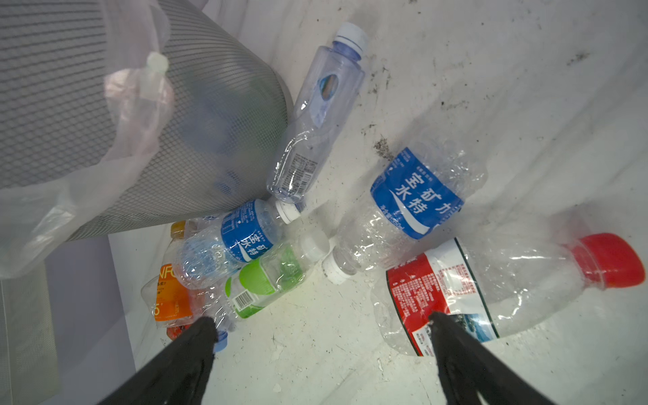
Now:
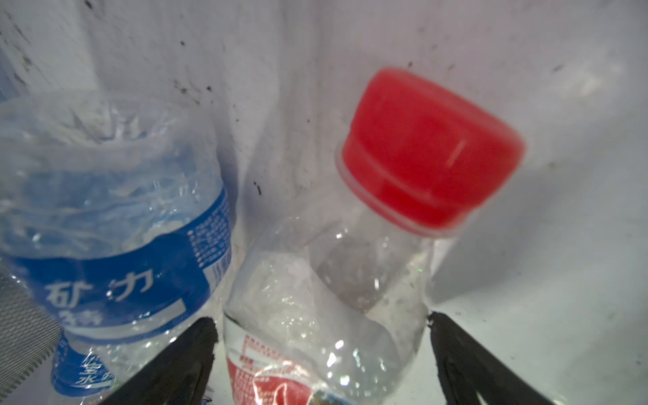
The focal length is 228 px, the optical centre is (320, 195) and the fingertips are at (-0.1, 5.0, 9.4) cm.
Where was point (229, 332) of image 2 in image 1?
[449, 252]
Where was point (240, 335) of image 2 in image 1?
[457, 260]
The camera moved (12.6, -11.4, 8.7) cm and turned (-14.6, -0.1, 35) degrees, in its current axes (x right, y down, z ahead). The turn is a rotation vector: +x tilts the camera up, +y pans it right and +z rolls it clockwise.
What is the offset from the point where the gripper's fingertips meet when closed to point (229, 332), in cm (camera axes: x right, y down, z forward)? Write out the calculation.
Match in image 1: (449, 252)
Lens distortion: small
Without the rotation = (449, 252) rotated by (14.6, 0.1, -35) degrees = (443, 111)
Parallax in y = 111 − 332 = -221 px
Pixels from centre = 111 − 195 = -84 px
Depth = (focal length × move down − pixels from centre × move ahead) ÷ parallax = (228 × (-11.4) − (-84) × 8.7) ÷ (-221) = (-2599.2 − (-730.8)) ÷ (-221) = -1868.4 ÷ (-221) = 8.5 cm
Right of the camera ≈ -3.4 cm
Down from the camera ≈ 4.8 cm
From the fingertips = (right, down, depth) − fingertips = (-3.4, 4.8, 8.5) − (-0.1, 5.0, 9.4) = (-3.3, -0.2, -0.9) cm
Between the fingers? maybe
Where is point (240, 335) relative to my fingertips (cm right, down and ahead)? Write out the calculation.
Match in image 1: (457, 260)
Lens distortion: small
Without the rotation = (457, 260) rotated by (14.6, 0.1, -35) degrees = (454, 114)
Parallax in y = 114 − 335 = -221 px
Pixels from centre = 114 − 195 = -81 px
Depth = (focal length × move down − pixels from centre × move ahead) ÷ parallax = (228 × (-11.4) − (-81) × 8.7) ÷ (-221) = (-2599.2 − (-704.7)) ÷ (-221) = -1894.5 ÷ (-221) = 8.6 cm
Right of the camera ≈ -3.0 cm
Down from the camera ≈ 5.0 cm
From the fingertips = (right, down, depth) − fingertips = (-3.0, 5.0, 8.6) − (-0.1, 5.0, 9.4) = (-2.9, 0.0, -0.8) cm
Between the fingers? maybe
